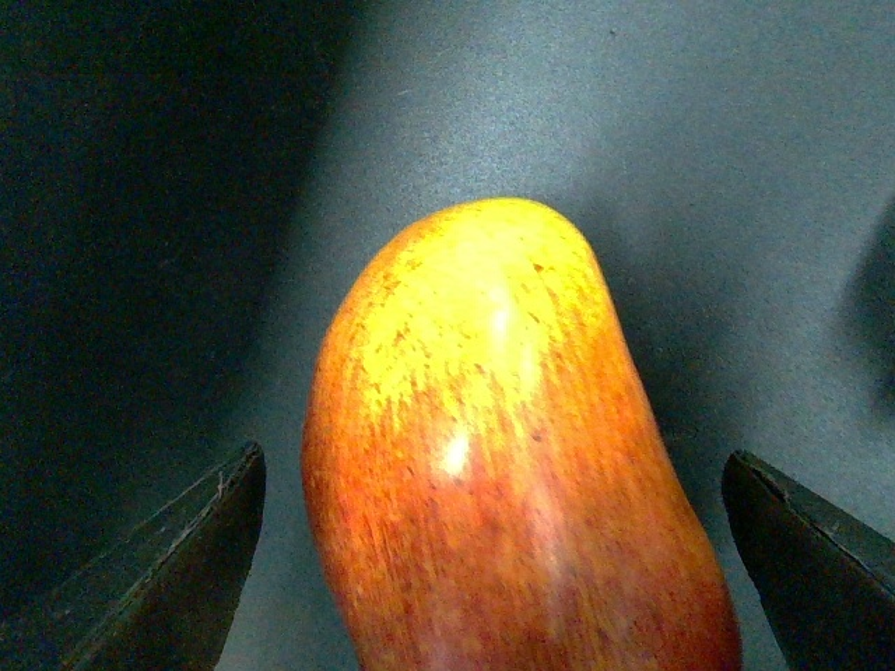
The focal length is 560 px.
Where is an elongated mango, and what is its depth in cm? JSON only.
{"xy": [491, 418], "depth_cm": 7.1}
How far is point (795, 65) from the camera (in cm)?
10.6
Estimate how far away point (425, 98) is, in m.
0.120
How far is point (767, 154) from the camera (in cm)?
10.9
